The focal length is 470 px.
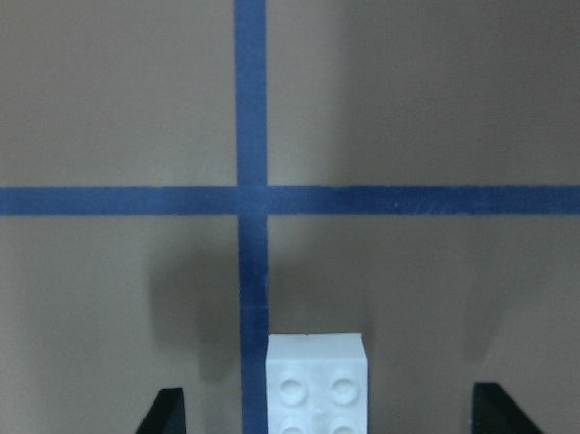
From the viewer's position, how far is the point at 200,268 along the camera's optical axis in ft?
0.55

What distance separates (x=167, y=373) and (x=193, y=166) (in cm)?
7.8

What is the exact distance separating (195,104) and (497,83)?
0.322 feet

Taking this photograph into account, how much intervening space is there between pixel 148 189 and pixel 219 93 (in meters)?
0.04

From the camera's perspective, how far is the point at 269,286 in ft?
0.55

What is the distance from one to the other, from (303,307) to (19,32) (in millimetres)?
133

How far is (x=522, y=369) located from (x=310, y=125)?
0.12 meters

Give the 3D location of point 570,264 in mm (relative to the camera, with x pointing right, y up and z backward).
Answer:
(96, -16, -162)

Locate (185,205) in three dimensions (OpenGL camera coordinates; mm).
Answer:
(-36, 4, -163)

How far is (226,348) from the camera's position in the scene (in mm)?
171

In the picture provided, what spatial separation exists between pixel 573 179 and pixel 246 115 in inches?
4.36

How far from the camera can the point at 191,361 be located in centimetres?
17.3

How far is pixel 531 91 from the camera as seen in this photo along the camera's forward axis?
0.15 m

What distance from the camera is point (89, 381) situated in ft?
0.57

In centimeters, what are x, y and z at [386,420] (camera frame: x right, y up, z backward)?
(3.6, -7.6, -17.4)

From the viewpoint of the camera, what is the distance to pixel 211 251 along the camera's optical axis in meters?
0.17

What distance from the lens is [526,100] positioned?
154 millimetres

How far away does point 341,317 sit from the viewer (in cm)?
16.8
